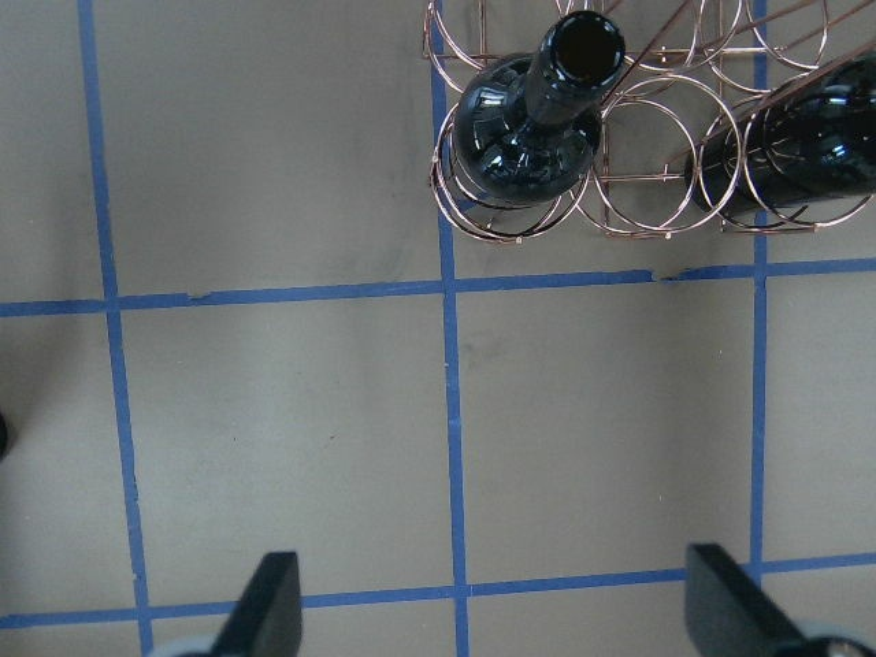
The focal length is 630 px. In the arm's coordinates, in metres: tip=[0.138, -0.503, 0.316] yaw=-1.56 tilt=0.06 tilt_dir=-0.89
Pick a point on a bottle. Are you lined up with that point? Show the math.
Bottle: pixel (527, 126)
Spot straight below the gripper: (440, 381)
Gap right in the image ≈ 0.031 m
Gap up in the image ≈ 0.139 m
Image right, in the arm's axes = (cos(yaw), sin(yaw)) = (cos(-1.56), sin(-1.56)) = (0.011, -1.000)
Image up, in the arm's axes = (-sin(yaw), cos(yaw)) = (1.000, 0.011)
Move = gap right * image right + gap up * image up = 0.031 * (0.011, -1.000) + 0.139 * (1.000, 0.011) = (0.139, -0.029) m
New position = tip + move = (0.138, -0.503) + (0.139, -0.029) = (0.277, -0.532) m
Distance to move = sqrt(0.139^2 + (-0.029)^2) = 0.142 m
Lined up (within 0.02 m)? 0.142 >= 0.02, so no
